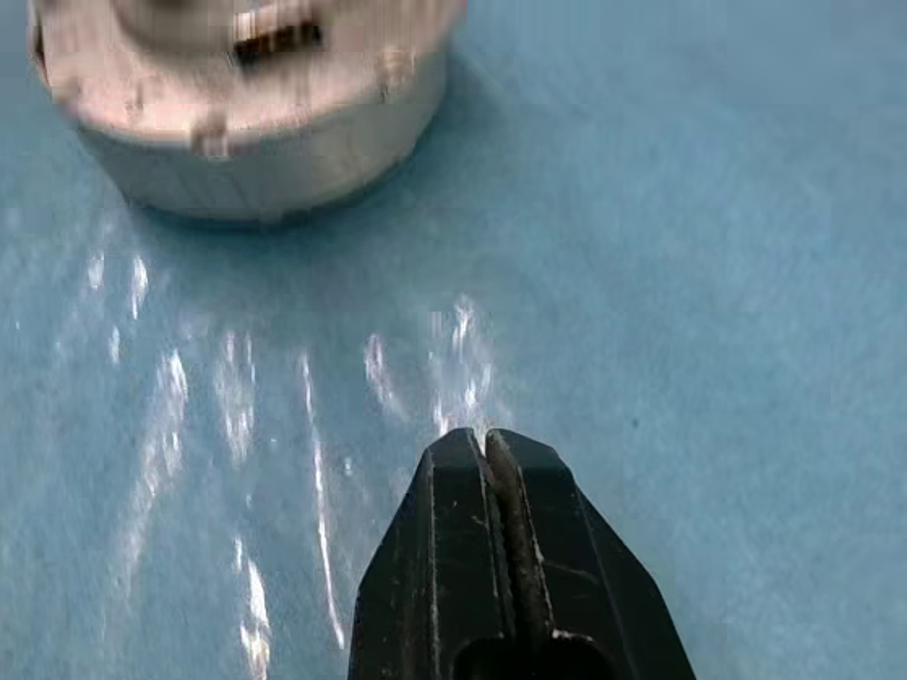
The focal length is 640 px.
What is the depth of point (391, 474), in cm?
12.4
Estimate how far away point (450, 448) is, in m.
0.086
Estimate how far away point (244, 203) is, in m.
0.142
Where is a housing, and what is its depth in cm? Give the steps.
Location: (247, 114)
Edges: (64, 110), (435, 110)
Size in pixels = 435 - 64 = 371 px
Actual size ≈ 8.0 cm
Depth = focal length · actual size / size in pixels = 640 · 8.0 / 371 = 13.8 cm
